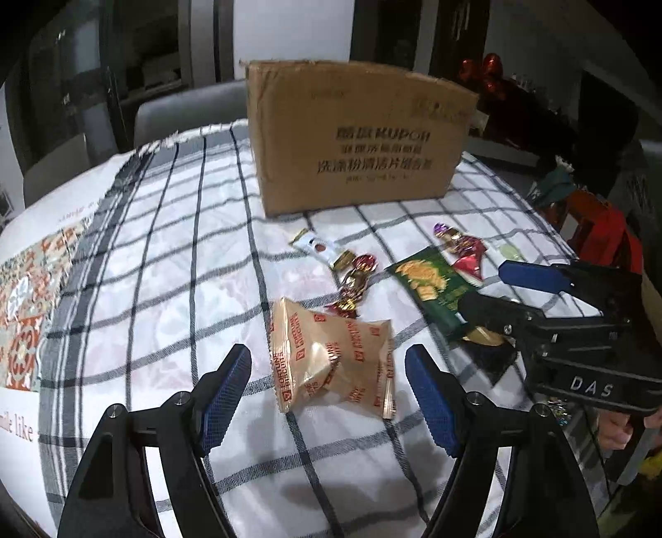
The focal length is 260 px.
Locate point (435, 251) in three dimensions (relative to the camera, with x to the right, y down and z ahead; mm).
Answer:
(97, -27, 214)

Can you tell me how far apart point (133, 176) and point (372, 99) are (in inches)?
16.81

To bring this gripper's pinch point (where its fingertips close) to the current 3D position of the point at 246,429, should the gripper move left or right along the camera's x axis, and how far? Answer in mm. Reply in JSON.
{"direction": "left", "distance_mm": 49}

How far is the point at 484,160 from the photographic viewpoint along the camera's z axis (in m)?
2.25

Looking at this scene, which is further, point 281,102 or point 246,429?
point 281,102

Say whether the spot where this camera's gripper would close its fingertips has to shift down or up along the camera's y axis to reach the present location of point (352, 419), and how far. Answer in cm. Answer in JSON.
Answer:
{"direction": "down", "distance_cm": 4.9}

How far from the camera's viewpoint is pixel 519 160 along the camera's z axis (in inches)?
87.81

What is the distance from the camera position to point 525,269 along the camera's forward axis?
0.471ft

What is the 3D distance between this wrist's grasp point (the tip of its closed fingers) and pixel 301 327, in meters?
0.02

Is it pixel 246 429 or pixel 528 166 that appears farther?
pixel 528 166

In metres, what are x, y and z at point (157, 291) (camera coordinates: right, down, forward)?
(-0.149, 0.009, 0.186)

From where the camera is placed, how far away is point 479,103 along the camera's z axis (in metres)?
1.79

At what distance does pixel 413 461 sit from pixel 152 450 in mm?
167

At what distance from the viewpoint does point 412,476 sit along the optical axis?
0.11m

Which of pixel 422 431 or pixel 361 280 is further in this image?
pixel 361 280

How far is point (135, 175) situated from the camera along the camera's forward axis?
0.34 m

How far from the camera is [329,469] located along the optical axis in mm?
116

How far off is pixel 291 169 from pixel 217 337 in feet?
0.51

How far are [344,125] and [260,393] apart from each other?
217 millimetres

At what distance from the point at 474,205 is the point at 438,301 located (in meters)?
0.22

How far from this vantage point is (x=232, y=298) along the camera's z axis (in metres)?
0.19

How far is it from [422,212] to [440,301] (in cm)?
14.6

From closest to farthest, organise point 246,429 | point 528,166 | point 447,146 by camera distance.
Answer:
point 246,429 → point 447,146 → point 528,166

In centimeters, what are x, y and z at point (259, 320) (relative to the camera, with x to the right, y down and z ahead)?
(-5.0, 2.8, 17.8)

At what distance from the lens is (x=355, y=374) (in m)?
0.13

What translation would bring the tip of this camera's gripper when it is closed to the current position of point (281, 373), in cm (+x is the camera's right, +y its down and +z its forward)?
(-2.5, 1.6, 0.1)

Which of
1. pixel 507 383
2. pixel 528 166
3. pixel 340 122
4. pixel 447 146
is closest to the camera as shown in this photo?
pixel 507 383
